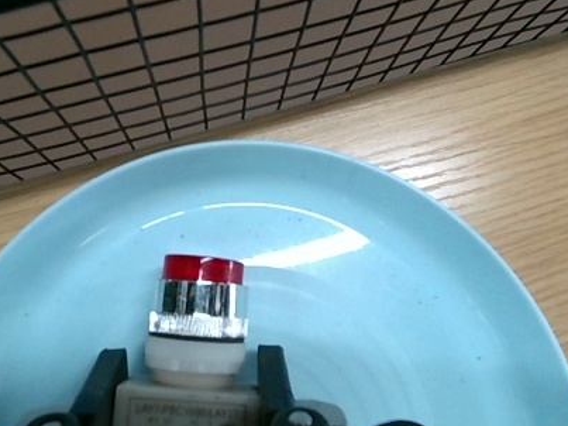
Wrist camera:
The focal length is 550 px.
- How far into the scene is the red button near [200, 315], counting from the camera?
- 14.2 cm.
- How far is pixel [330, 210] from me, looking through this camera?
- 17.2 cm.
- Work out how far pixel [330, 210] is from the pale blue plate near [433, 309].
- 4.3 cm.
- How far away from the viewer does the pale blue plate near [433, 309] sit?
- 17.3 cm.
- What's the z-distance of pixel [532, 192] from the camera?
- 19.5 cm.
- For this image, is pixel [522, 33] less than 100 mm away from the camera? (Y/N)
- N.
